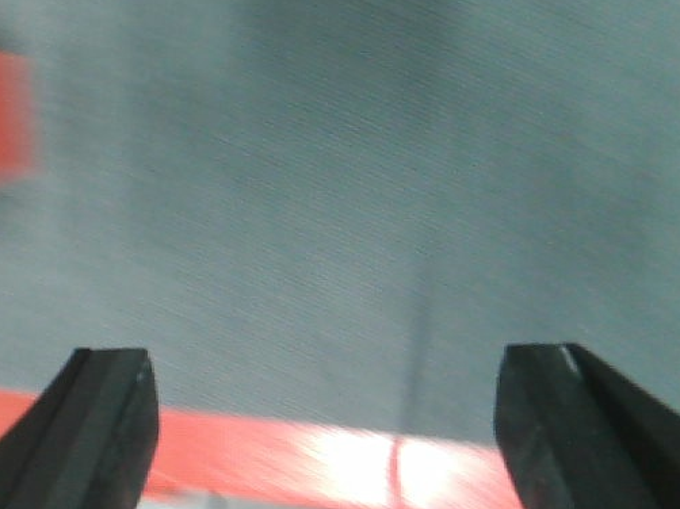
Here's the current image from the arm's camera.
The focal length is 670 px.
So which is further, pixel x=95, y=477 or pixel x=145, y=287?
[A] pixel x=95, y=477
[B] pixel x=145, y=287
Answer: [B] pixel x=145, y=287
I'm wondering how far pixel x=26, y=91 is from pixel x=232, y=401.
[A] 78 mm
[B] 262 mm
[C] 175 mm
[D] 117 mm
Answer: [D] 117 mm
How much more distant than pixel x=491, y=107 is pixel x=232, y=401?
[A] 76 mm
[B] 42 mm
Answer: [B] 42 mm
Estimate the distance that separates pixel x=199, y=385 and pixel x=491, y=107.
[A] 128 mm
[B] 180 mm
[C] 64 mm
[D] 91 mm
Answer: [A] 128 mm
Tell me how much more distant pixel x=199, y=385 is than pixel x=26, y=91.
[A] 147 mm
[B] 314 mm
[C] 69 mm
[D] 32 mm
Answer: [D] 32 mm
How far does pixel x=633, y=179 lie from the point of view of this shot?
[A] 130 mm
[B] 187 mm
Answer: [B] 187 mm
